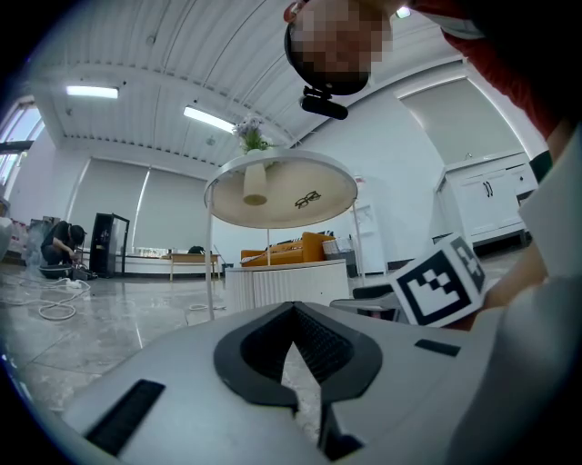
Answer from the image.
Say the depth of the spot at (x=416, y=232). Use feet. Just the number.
4.1
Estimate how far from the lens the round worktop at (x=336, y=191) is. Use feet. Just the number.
1.5
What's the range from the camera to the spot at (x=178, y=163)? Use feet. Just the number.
8.4
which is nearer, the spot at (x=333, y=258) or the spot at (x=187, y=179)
spot at (x=333, y=258)
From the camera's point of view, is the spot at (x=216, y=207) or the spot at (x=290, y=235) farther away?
spot at (x=290, y=235)
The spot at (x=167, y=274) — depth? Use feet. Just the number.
6.9
